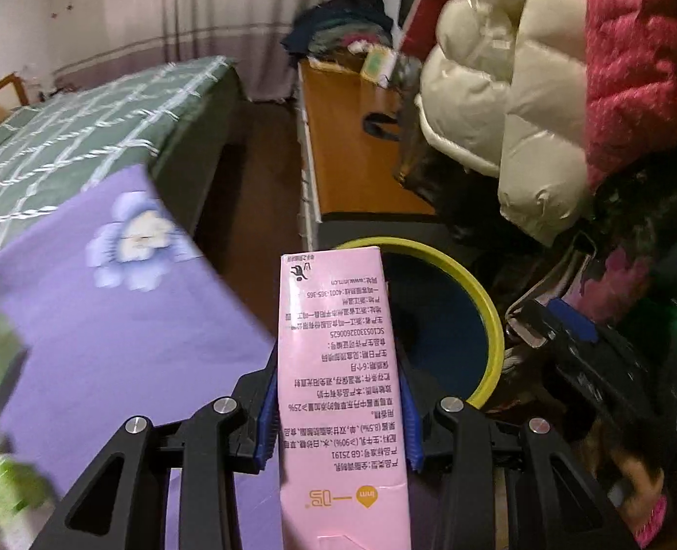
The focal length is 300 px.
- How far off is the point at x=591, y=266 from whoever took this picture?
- 10.1 in.
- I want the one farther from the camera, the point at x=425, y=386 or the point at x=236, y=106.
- The point at x=236, y=106.
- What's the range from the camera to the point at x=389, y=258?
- 15.0 in.
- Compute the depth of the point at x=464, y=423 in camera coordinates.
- 2.6 in.
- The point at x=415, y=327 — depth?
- 17.3 in.
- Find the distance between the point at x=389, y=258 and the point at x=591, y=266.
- 10.2 in.
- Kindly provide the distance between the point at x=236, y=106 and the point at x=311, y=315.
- 78.6 in.
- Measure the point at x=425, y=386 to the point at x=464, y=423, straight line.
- 0.8 in.
